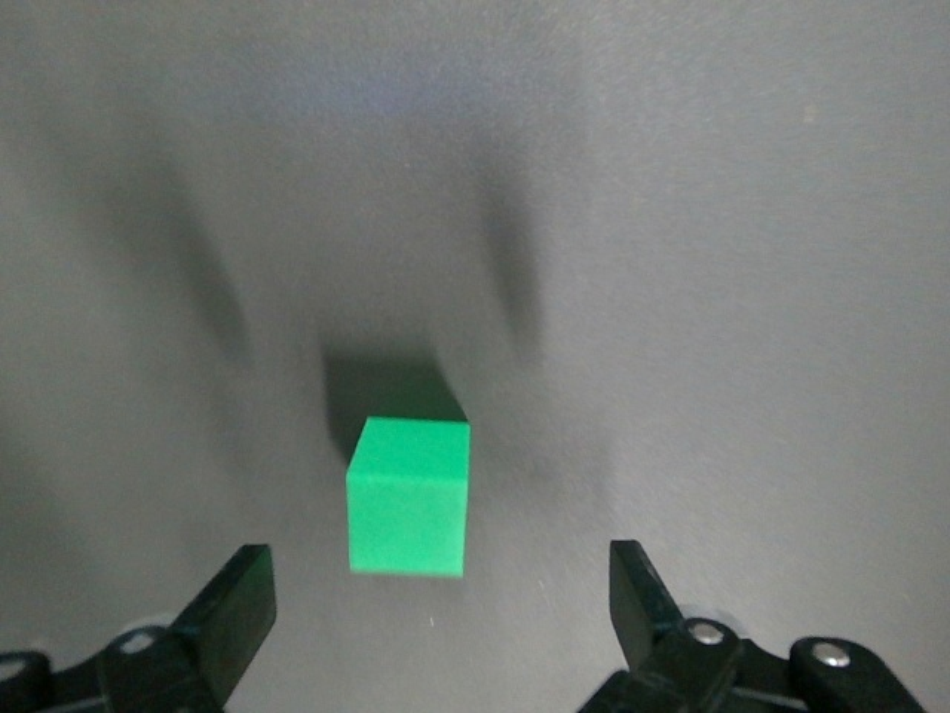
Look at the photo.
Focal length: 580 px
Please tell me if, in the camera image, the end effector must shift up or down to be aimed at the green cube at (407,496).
Up
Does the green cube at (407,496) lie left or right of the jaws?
Left
